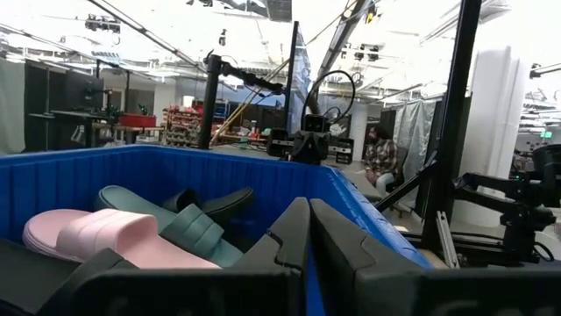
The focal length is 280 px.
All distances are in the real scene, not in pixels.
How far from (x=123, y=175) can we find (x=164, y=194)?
108mm

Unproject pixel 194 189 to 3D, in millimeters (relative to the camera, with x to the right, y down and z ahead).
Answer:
(-192, 61, 613)

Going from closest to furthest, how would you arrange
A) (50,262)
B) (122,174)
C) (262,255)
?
(262,255), (50,262), (122,174)

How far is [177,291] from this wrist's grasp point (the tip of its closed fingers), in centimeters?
7.8

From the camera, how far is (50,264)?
286mm

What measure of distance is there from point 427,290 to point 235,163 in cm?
57.8

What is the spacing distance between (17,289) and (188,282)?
314mm

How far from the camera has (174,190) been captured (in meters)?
0.617

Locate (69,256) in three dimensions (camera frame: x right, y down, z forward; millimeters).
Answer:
(-237, 106, 312)

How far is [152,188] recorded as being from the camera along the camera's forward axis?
613 mm

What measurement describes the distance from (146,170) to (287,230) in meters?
0.602

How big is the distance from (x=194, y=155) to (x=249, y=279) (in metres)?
0.605

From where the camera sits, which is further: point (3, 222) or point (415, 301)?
point (3, 222)

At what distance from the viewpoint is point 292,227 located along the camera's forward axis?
7.8 cm

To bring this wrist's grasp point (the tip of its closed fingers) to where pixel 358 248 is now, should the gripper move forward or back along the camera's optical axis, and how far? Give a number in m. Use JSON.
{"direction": "back", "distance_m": 0.043}

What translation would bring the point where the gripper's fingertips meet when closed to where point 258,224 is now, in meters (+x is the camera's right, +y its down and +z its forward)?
(-0.063, 0.115, 0.491)

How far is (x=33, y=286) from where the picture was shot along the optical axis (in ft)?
0.817

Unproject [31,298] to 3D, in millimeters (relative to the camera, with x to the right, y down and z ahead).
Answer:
(-212, 115, 236)

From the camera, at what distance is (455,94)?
2.118 feet

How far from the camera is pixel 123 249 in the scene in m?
0.332

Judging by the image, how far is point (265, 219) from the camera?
60.0cm

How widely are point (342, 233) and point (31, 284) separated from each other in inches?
12.28

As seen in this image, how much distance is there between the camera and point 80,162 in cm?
43.0

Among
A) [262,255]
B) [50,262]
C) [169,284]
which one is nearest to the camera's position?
[169,284]

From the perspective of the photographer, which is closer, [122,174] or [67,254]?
[67,254]

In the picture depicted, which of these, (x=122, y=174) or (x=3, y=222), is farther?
(x=122, y=174)
